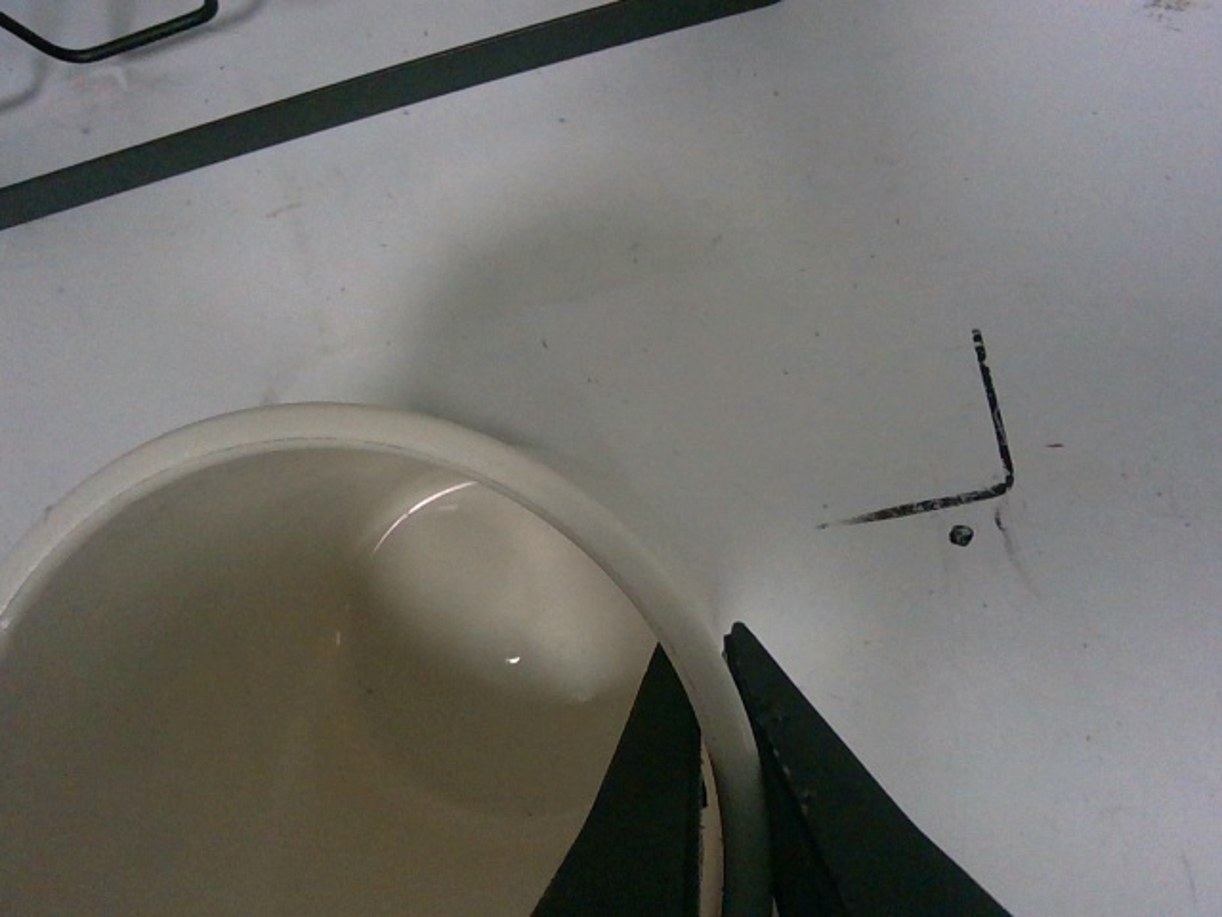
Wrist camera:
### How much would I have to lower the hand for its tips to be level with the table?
7.1 cm

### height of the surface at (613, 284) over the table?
0.0 cm

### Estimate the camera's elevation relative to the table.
17.3 cm

